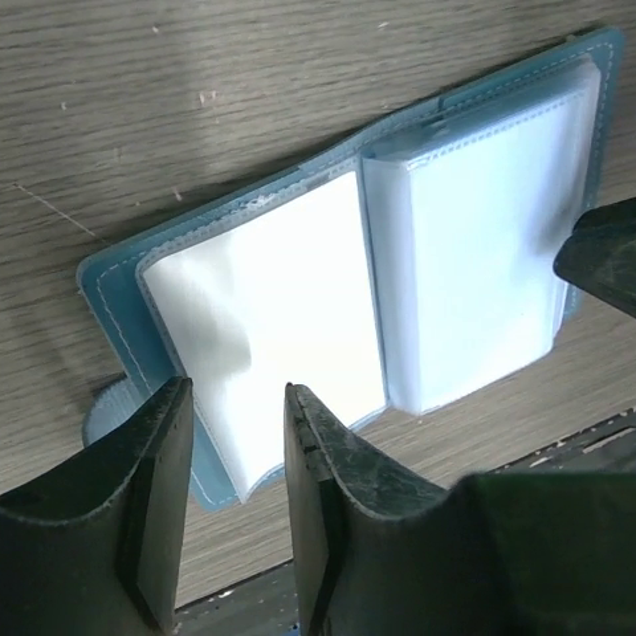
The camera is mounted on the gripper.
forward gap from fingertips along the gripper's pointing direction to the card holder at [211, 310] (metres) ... 0.013
